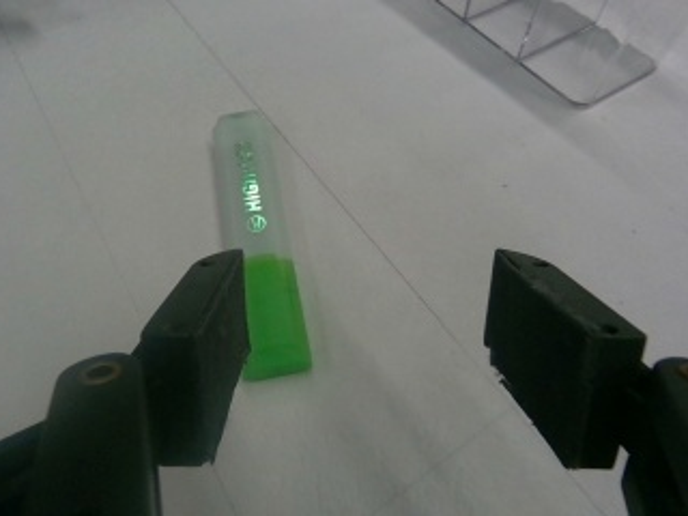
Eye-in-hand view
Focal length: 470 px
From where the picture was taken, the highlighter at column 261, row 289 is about 16.3 cm away.
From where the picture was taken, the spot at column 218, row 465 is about 14.8 cm away.
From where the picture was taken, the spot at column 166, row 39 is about 25.7 cm away.
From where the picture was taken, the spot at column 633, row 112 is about 22.7 cm away.
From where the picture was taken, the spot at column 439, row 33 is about 25.7 cm away.
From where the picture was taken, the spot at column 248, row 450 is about 15.1 cm away.
